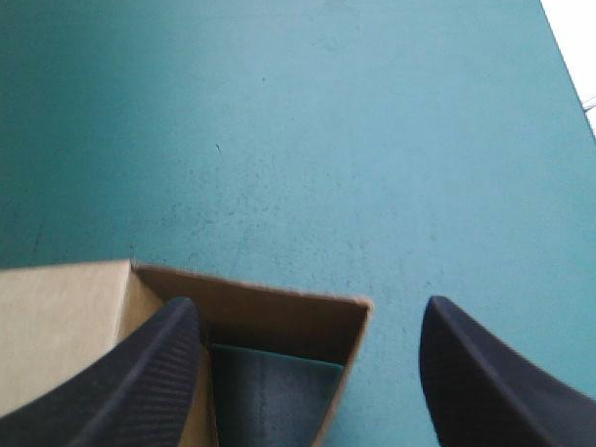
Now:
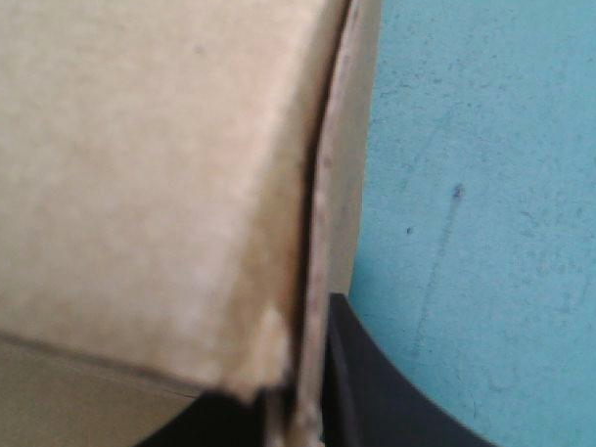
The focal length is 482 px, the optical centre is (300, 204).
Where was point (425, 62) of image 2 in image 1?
[218, 205]
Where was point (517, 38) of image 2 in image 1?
[277, 175]
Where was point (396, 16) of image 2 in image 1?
[190, 176]
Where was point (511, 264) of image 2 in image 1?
hidden
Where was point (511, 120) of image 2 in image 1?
[287, 233]
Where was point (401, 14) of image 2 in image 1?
[193, 174]
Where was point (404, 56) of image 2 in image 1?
[202, 204]
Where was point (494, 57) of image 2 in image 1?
[265, 191]
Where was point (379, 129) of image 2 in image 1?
[196, 263]
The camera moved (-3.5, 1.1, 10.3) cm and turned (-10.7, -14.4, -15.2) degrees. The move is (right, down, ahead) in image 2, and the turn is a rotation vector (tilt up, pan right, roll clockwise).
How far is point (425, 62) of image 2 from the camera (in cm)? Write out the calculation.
Same point in image 1: (218, 205)
Lens distortion: small
Without the rotation = (218, 205) rotated by (10.7, 14.4, 15.2) degrees = (353, 109)
Parallax in x = 353 − 425 = -72 px
Pixels from centre = 353 − 300 = 53 px
Depth = (focal length × move right − pixels from centre × move ahead) / parallax = (482 × (-3.5) − 53 × 10.3) / (-72) = (-1687 − 545.9) / (-72) = -2232.9 / (-72) = 31.0 cm
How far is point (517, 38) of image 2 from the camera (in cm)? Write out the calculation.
Same point in image 1: (277, 175)
Lens distortion: small
Without the rotation = (277, 175) rotated by (10.7, 14.4, 15.2) degrees = (421, 93)
Parallax in x = 421 − 517 = -96 px
Pixels from centre = 421 − 300 = 121 px
Depth = (focal length × move right − pixels from centre × move ahead) / parallax = (482 × (-3.5) − 121 × 10.3) / (-96) = (-1687 − 1246.3) / (-96) = -2933.3 / (-96) = 30.6 cm
